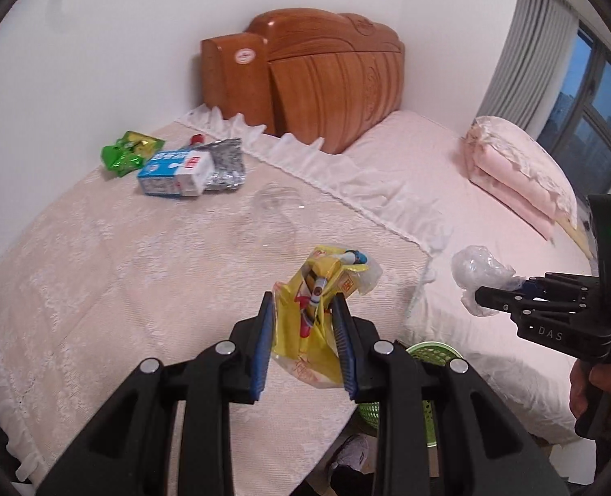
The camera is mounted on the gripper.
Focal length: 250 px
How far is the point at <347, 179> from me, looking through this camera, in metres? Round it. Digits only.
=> 0.37
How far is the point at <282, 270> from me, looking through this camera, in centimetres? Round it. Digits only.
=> 28
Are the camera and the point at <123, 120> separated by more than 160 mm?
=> yep
